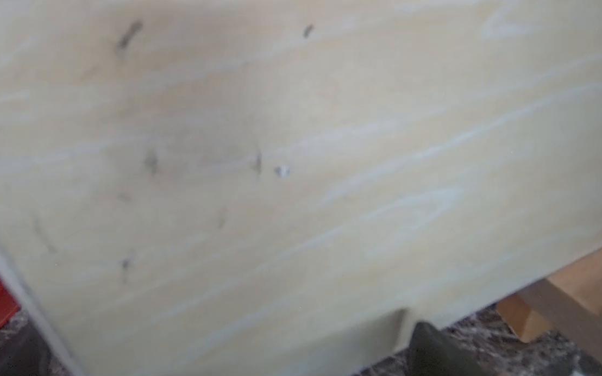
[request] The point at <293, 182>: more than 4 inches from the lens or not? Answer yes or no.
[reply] No
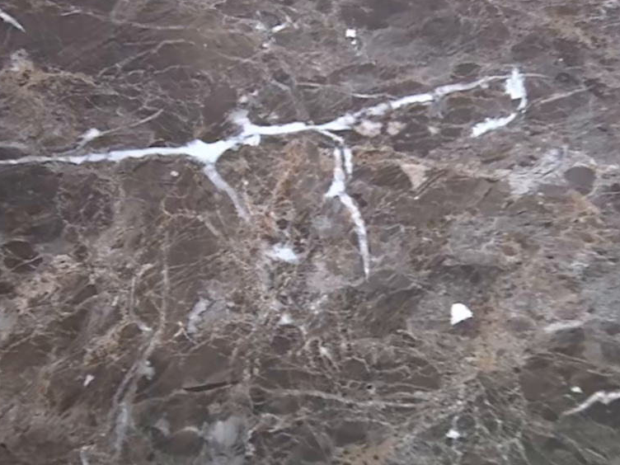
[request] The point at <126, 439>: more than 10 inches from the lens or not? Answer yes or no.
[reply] No
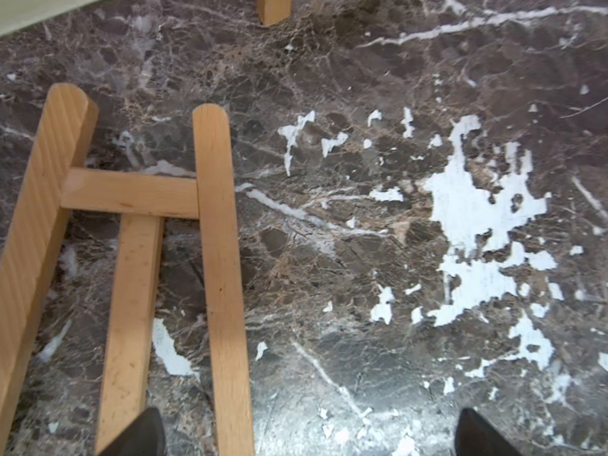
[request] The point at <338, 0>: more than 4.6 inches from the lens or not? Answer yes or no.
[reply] Yes
